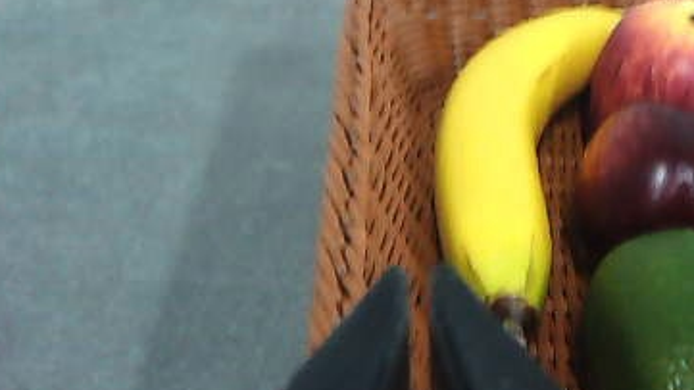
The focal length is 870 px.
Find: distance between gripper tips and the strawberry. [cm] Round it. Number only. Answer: Not visible
How far the fingers are from the banana, in cm? Round it. Number only. Answer: 19
Tell me the sideways distance I'd have to cover to line up with the dark purple fruit near [673, 173]. [cm] Round it. Answer: right 8
